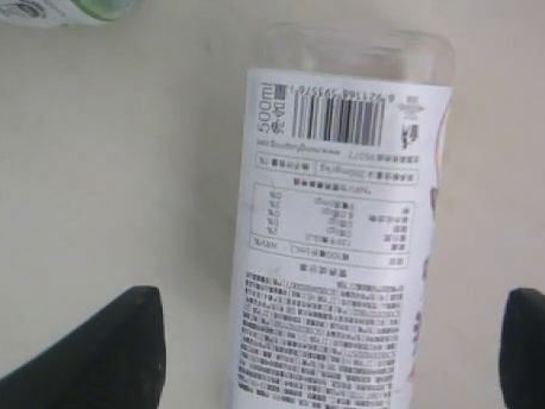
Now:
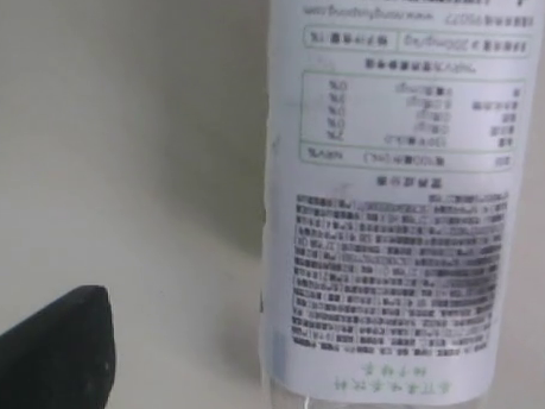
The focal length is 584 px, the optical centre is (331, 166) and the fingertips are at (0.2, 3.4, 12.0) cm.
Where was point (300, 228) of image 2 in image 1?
[247, 297]
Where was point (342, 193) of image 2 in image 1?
[275, 274]
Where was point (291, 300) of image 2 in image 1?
[238, 352]
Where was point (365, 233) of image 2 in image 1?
[290, 306]
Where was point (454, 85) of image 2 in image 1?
[355, 201]
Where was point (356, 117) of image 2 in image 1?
[286, 218]
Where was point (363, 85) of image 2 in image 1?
[292, 196]
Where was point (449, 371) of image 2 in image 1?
out of view
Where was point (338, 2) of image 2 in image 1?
[277, 139]
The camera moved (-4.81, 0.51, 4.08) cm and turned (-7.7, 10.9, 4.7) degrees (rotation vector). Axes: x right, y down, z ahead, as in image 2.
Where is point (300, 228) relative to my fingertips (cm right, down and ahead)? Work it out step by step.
In image 1: (247, 297)
Lens distortion: small
Without the rotation = (247, 297) rotated by (7.7, -10.9, -4.7) degrees = (140, 232)
Shift in x = 140 - 300 = -160 px
Pixels from centre = 140 - 331 = -191 px
Depth = (focal length * move right - pixels from centre * move ahead) / shift = (584 * (-4.81) - (-191) * 4.08) / (-160) = (-2809.04 - (-779.28)) / (-160) = -2029.76 / (-160) = 12.7 cm
Right of the camera = (x - centre x) * depth / focal length = (300 - 331) * 12.7 / 584 = -0.7 cm
Down from the camera = (y - centre y) * depth / focal length = (228 - 166) * 12.7 / 584 = 1.3 cm
From the fingertips = (right, down, depth) - fingertips = (-0.7, 1.3, 12.7) - (0.2, 3.4, 12.0) = (-0.9, -2.1, 0.7) cm
Is that point where the fingertips would close? maybe
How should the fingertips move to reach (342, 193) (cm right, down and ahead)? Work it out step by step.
In image 1: (275, 274)
Lens distortion: small
Without the rotation = (275, 274) rotated by (7.7, -10.9, -4.7) degrees = (167, 206)
Shift in x = 167 - 342 = -175 px
Pixels from centre = 167 - 331 = -164 px
Depth = (focal length * move right - pixels from centre * move ahead) / shift = (584 * (-4.81) - (-164) * 4.08) / (-175) = (-2809.04 - (-669.12)) / (-175) = -2139.92 / (-175) = 12.2 cm
Right of the camera = (x - centre x) * depth / focal length = (342 - 331) * 12.2 / 584 = 0.2 cm
Down from the camera = (y - centre y) * depth / focal length = (193 - 166) * 12.2 / 584 = 0.6 cm
From the fingertips = (right, down, depth) - fingertips = (0.2, 0.6, 12.2) - (0.2, 3.4, 12.0) = (0.0, -2.8, 0.2) cm
Is that point where the fingertips would close? no
